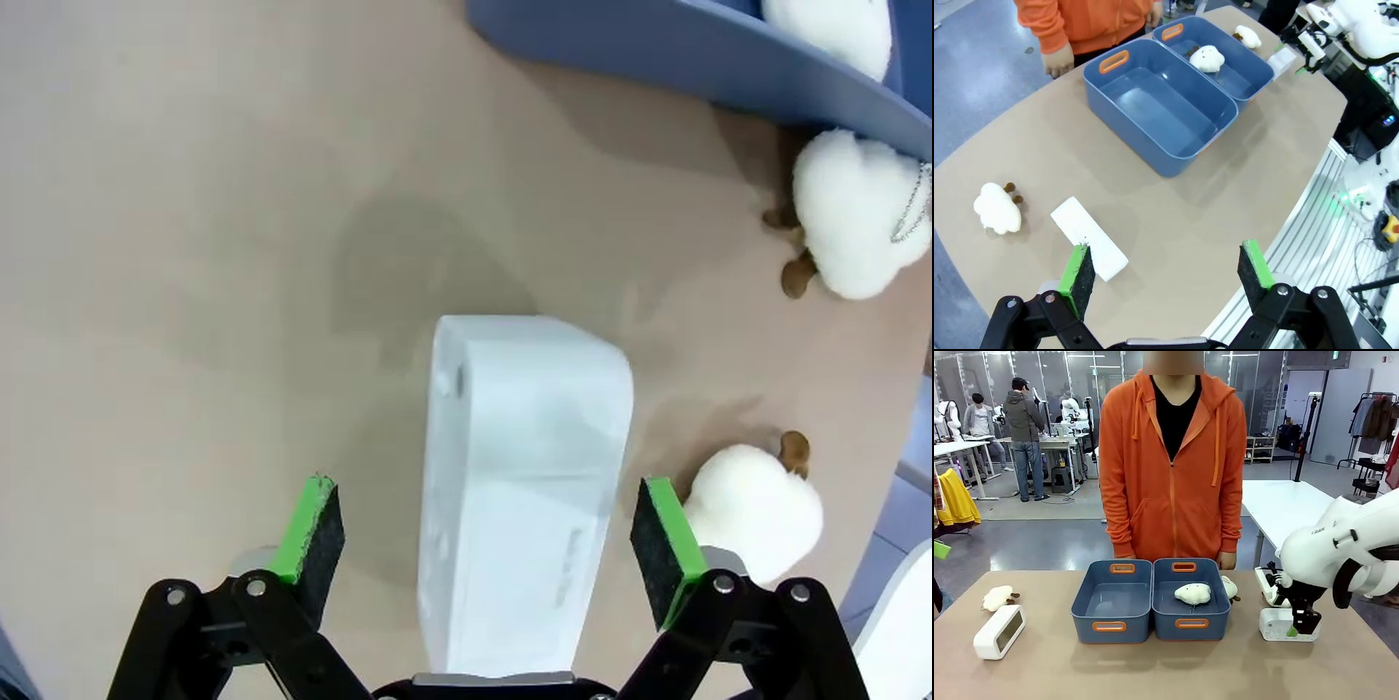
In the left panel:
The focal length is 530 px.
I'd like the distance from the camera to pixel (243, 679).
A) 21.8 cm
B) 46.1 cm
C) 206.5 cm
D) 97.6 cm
A) 21.8 cm
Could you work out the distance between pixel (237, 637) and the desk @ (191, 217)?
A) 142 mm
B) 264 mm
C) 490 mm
A) 142 mm
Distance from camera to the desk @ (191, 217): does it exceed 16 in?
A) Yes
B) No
B) No
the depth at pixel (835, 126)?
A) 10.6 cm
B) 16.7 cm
B) 16.7 cm
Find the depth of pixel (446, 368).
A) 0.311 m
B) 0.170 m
B) 0.170 m
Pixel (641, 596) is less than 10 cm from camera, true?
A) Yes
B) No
B) No
